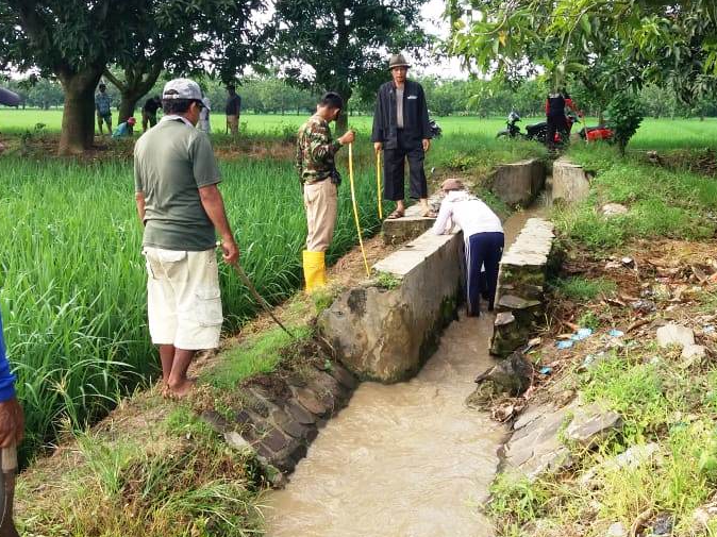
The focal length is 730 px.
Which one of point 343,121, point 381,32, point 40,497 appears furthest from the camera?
point 343,121

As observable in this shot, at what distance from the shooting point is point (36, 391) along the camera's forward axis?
3.85m

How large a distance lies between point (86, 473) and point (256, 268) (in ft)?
9.75

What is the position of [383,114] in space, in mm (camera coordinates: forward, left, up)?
(7668, -270, 1650)

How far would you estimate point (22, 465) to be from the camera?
379 centimetres

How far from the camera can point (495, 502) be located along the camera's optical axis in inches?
144

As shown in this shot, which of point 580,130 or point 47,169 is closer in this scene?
point 47,169

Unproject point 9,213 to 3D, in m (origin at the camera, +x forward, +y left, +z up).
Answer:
(6.69, 3.07, 0.50)

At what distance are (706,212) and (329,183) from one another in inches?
190

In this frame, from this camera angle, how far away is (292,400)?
473 centimetres

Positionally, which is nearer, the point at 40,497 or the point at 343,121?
the point at 40,497

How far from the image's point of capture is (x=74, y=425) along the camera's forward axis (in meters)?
3.94

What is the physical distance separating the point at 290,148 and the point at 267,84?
170 ft

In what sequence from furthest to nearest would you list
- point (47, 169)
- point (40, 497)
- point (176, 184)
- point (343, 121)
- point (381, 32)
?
1. point (343, 121)
2. point (381, 32)
3. point (47, 169)
4. point (176, 184)
5. point (40, 497)

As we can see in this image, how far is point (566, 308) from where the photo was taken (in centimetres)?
567

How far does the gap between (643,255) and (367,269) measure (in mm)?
2597

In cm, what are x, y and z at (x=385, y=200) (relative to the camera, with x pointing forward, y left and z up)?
(881, -34, 83)

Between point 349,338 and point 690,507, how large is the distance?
3.06 m

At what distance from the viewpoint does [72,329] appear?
4251mm

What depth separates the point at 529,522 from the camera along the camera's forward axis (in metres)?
3.35

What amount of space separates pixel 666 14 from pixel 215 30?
8037mm

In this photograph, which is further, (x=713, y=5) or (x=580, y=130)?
(x=580, y=130)

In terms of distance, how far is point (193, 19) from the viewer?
37.5 ft
